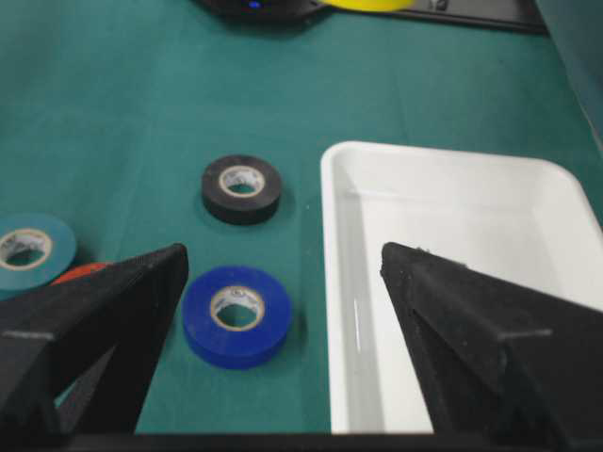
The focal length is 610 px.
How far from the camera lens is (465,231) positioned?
51.6 cm

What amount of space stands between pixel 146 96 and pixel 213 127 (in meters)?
0.076

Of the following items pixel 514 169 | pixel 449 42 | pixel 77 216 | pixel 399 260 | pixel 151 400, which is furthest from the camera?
pixel 449 42

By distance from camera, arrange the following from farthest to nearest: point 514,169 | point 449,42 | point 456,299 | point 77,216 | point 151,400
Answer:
point 449,42 → point 514,169 → point 77,216 → point 151,400 → point 456,299

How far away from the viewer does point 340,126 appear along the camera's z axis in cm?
59.1

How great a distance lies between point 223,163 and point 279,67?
0.611ft

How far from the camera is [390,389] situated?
0.404m

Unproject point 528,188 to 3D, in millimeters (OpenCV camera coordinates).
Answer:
(200, -39, 535)

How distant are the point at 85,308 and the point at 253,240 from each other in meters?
0.376

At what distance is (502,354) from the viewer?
0.278ft

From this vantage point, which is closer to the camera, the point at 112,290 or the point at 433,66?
the point at 112,290

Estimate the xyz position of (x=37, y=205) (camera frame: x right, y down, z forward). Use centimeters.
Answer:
(-20.2, -2.2, 47.1)

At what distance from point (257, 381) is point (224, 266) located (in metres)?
0.086

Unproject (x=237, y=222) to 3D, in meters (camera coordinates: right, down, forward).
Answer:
(-0.049, -0.009, 0.482)

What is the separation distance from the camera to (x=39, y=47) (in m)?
0.610

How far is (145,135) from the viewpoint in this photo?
543 mm

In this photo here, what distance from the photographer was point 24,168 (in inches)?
19.53

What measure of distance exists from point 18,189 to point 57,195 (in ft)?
0.101

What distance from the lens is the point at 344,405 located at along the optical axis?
1.141ft

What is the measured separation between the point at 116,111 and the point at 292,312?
0.265m

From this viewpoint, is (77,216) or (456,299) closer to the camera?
(456,299)

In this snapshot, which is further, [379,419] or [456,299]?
[379,419]

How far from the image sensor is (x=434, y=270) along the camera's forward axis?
0.121 m
